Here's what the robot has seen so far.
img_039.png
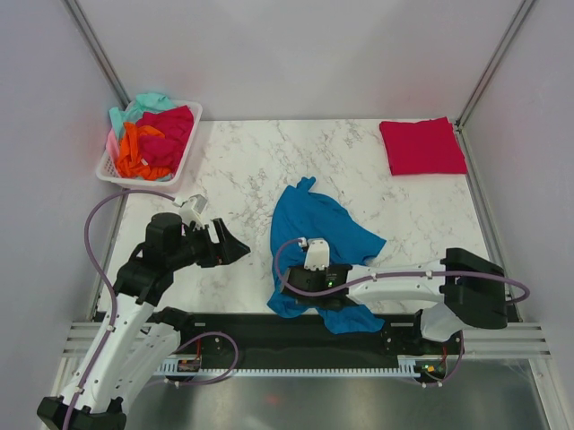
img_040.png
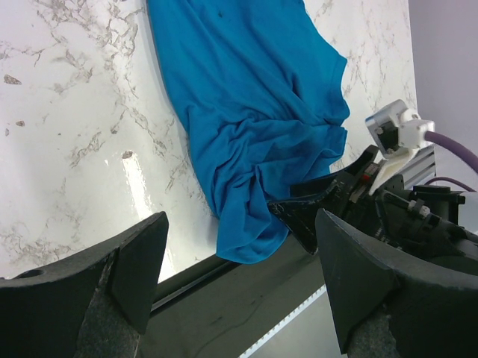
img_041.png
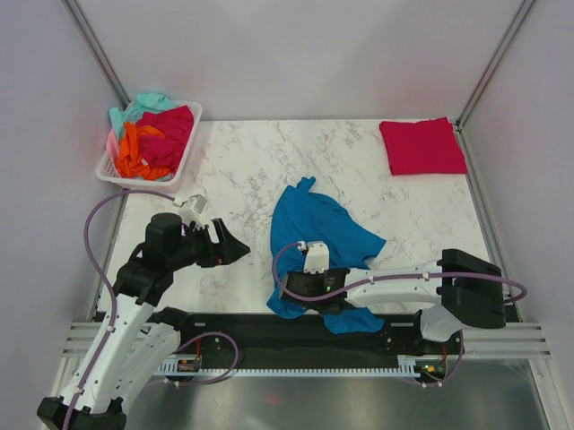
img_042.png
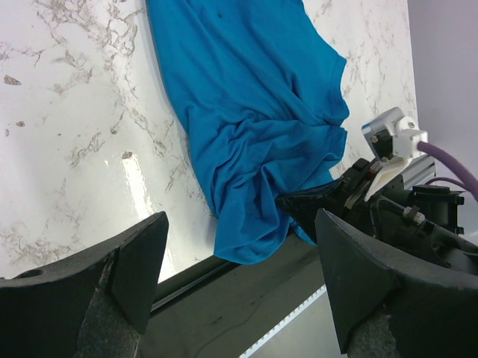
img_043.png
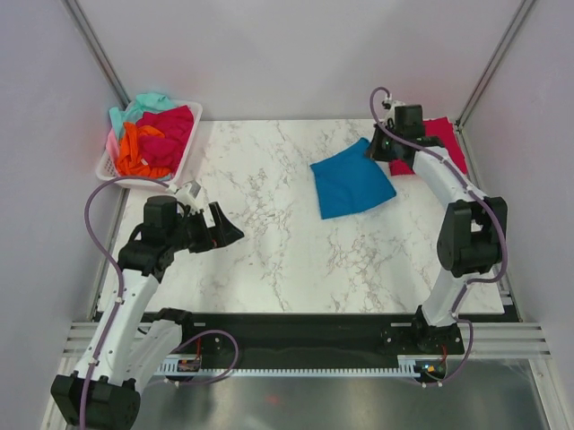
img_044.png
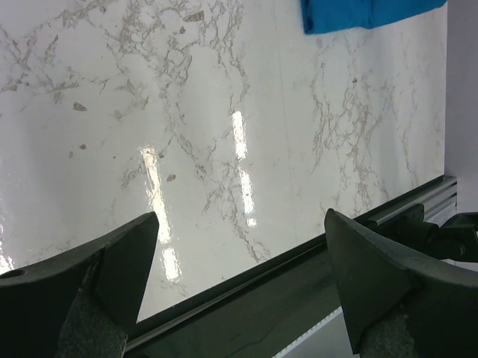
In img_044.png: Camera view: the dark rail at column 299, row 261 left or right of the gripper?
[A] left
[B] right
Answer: [B]
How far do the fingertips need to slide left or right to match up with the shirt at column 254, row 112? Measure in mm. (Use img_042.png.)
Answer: right: 16 millimeters
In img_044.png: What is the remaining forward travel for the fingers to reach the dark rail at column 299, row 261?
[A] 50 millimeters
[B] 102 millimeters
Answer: [B]
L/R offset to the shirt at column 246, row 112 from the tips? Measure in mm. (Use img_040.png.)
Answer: right: 7 millimeters
